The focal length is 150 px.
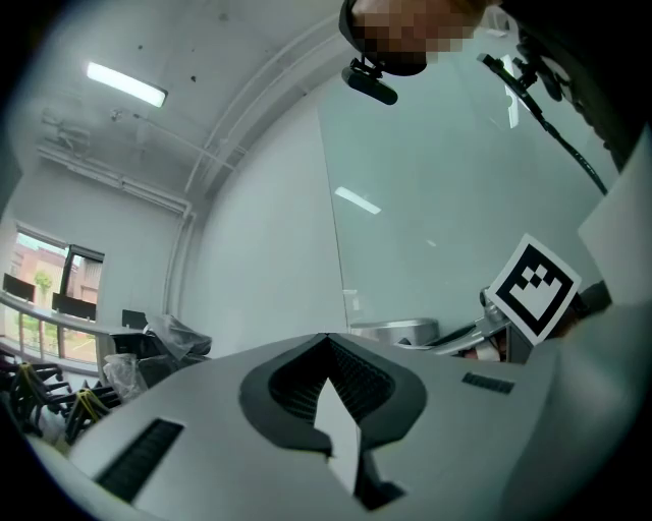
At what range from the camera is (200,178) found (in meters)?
2.325

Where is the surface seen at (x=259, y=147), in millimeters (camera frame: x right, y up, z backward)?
(-902, 1518, -1679)

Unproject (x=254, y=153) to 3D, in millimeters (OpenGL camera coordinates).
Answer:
(-986, 1460, -1722)

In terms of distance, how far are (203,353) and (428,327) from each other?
123.4 centimetres

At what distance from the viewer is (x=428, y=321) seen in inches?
11.15

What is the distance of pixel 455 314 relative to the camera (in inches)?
9.87

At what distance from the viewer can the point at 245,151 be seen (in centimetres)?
210.0

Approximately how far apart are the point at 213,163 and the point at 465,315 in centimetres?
343.7

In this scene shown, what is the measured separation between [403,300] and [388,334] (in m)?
0.086

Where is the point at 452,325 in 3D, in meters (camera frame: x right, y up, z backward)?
(0.259, -0.133, -0.252)

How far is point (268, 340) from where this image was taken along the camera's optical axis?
67.0 centimetres

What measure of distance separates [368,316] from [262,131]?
283.6 cm

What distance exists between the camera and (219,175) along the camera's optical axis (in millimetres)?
2420

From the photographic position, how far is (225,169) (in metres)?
2.330

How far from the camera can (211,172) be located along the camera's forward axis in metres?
2.225

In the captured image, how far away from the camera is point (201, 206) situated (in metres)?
2.590
